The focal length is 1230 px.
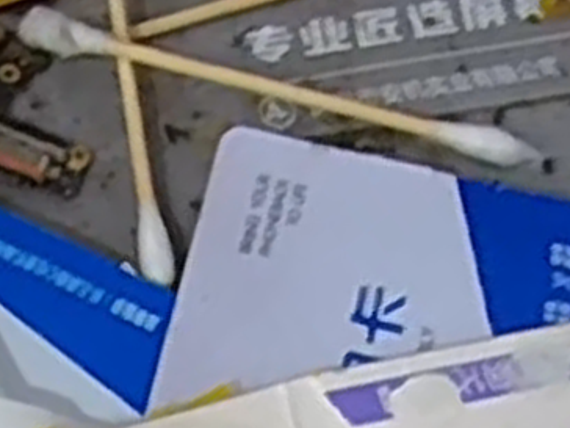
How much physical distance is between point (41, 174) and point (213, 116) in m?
0.028

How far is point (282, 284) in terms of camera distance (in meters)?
0.163

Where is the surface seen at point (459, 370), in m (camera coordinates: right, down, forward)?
(0.021, 0.019, 0.157)

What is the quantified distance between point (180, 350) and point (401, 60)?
0.206 ft

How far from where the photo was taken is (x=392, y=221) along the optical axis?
16.9 cm

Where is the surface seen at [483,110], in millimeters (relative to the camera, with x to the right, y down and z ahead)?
(30, -16, 190)

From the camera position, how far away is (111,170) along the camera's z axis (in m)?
0.174

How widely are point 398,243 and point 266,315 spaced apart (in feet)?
0.069

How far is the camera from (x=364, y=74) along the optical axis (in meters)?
0.190

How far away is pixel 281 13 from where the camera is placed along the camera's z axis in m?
0.191

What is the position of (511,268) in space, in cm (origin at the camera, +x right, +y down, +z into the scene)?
(3.0, 0.7, 16.9)

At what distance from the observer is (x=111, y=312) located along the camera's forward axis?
15.8 cm

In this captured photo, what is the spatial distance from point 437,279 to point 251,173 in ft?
0.094

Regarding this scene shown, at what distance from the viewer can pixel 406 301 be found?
164mm

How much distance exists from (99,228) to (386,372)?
4.4 cm

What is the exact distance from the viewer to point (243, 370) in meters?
0.156

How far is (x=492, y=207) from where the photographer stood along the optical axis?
0.563 feet

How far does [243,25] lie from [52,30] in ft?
0.104
